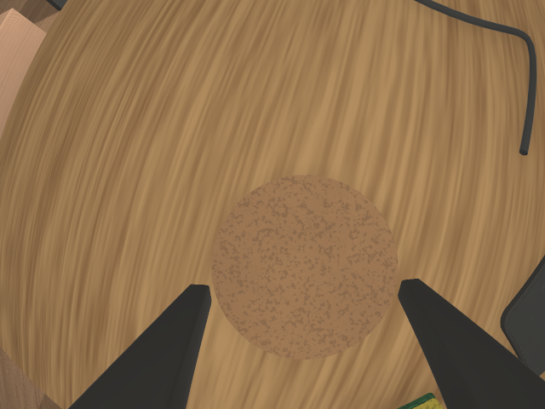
Out of the spot at pixel (180, 256) and the spot at pixel (244, 232), the TCP is closer to the spot at pixel (244, 232).
Ignoring sideways offset, the spot at pixel (309, 253) is ahead of the fingertips along the approach axis by 2.1 in.
Compared with the fingertips, the spot at pixel (309, 253) sits off to the side by 0.3 in to the right.
